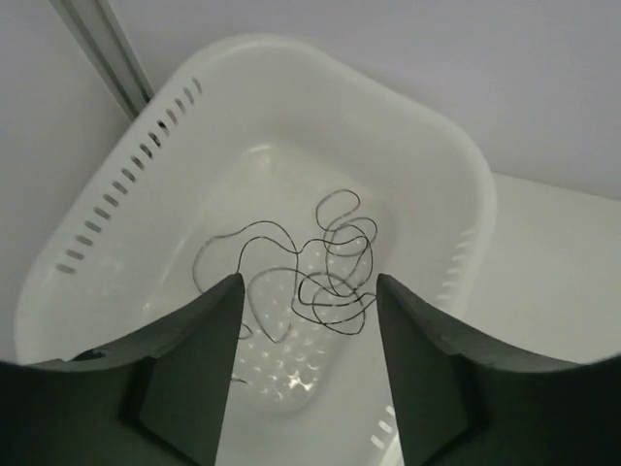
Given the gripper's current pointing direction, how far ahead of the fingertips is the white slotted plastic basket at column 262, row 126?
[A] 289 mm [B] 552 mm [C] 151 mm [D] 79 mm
A

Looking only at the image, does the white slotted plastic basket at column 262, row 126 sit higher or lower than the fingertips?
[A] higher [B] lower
A

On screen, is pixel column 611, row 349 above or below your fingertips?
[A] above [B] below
B

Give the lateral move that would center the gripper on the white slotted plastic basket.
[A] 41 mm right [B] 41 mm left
B

